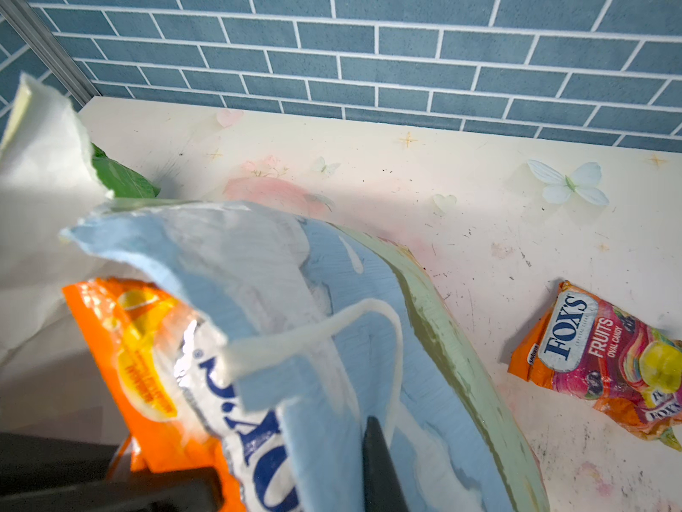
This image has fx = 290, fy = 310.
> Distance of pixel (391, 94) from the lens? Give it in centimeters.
Somewhere near 49.5 cm.
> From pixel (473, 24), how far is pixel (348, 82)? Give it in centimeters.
It comes to 19.9 cm.
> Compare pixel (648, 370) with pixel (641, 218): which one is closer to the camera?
Pixel (648, 370) sits closer.
